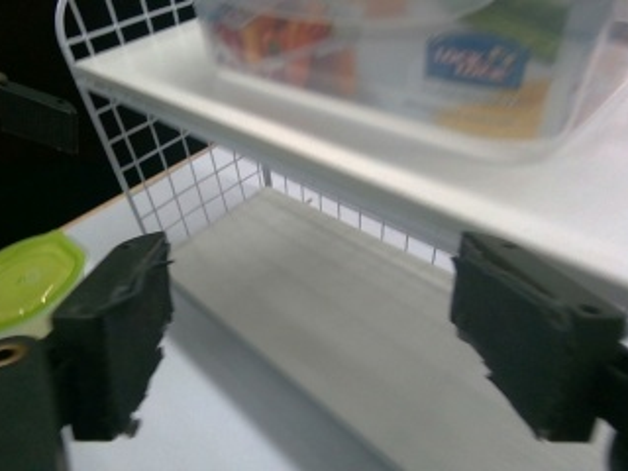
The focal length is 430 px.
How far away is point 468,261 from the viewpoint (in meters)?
0.092

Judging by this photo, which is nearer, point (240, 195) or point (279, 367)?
point (279, 367)

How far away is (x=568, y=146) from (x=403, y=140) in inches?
2.08

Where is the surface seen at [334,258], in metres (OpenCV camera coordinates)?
(0.018, 0.020, 0.384)

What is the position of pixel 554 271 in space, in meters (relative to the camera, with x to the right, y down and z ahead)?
(0.044, 0.007, 0.083)

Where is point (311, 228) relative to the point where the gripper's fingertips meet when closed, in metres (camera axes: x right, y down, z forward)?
(-0.002, -0.013, 0.305)

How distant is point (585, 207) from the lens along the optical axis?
127mm

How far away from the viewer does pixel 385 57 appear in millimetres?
149

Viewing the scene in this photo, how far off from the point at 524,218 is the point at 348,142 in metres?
0.068

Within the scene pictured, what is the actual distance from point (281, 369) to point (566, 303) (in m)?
0.256

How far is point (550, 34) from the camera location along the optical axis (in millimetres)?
116

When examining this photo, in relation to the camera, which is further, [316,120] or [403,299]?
[403,299]

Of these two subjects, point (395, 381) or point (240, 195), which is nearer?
point (395, 381)

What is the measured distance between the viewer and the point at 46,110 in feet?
0.645

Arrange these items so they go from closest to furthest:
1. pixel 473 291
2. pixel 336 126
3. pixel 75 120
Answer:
pixel 473 291 → pixel 336 126 → pixel 75 120

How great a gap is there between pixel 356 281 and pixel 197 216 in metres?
0.206

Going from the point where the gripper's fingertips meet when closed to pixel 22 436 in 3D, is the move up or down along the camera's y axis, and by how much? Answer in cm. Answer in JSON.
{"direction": "down", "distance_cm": 1.8}

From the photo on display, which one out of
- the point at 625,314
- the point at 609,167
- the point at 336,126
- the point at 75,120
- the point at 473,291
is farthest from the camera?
the point at 75,120

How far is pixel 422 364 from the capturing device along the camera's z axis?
0.301m

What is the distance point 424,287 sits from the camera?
1.153 ft

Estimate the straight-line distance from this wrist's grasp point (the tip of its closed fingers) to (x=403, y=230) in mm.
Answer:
45

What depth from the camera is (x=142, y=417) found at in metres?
0.299

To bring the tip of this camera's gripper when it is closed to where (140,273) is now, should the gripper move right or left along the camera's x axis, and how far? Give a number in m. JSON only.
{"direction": "left", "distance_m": 0.032}

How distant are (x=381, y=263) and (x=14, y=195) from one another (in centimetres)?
111.4

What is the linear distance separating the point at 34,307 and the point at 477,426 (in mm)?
342

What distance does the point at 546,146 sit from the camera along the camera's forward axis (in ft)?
0.460

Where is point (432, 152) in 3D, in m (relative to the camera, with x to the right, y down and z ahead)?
(0.041, -0.029, 0.152)
